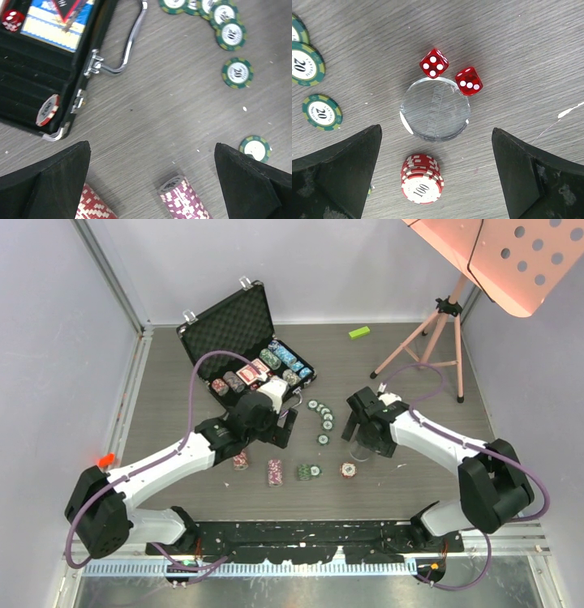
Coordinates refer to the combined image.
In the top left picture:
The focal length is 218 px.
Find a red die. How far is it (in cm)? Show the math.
Location: (12, 18)
Edge pixels: (3, 14), (20, 25)
Apparent size = sqrt((20 - 3)**2 + (25 - 14)**2) = 20 px
Physical size ~ 2.2 cm
Depth = focal length * physical size / apparent size = 218 * 2.2 / 20 = 24.0 cm
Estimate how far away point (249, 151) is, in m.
0.277
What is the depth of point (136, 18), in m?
0.275
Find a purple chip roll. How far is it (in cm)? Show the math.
Location: (187, 207)
Edge pixels: (174, 218), (200, 200)
Apparent size = sqrt((200 - 174)**2 + (218 - 200)**2) = 32 px
Physical size ~ 3.6 cm
Depth = focal length * physical size / apparent size = 218 * 3.6 / 32 = 24.5 cm
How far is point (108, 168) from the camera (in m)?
0.274
